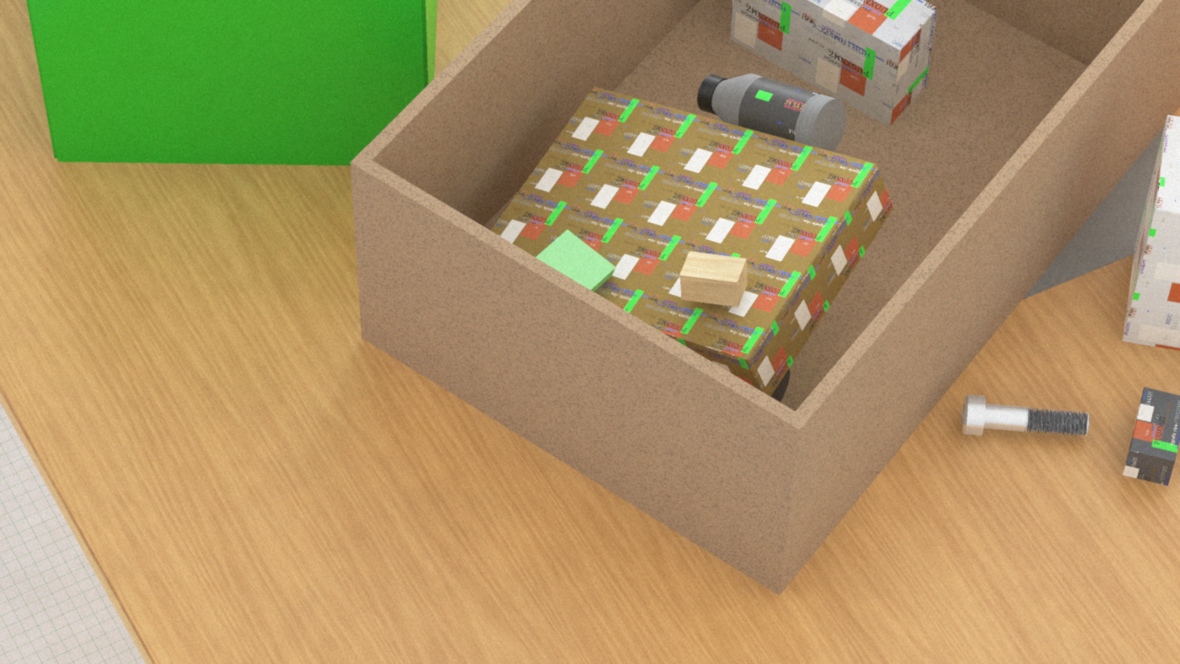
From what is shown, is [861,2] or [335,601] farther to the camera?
[861,2]

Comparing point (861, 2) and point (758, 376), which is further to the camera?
point (861, 2)

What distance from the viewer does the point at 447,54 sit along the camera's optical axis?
2.798 metres

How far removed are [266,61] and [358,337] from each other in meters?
0.230

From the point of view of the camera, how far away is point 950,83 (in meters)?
2.784

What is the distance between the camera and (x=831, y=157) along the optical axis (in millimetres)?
2519

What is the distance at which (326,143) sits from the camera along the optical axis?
2.701 meters

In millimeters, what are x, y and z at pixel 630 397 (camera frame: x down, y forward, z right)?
(48, 2424, 29)

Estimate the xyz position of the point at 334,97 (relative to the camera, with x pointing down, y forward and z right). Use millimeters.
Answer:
(-188, 2654, -205)

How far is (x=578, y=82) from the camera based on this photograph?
2700mm

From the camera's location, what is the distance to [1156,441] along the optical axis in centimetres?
253.3

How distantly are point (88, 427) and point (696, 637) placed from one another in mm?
503

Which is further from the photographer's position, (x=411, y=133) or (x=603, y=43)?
(x=603, y=43)

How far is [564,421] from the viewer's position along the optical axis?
251.0cm

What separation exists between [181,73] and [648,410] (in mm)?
499

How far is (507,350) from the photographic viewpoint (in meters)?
2.489

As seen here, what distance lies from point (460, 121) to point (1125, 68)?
516 millimetres

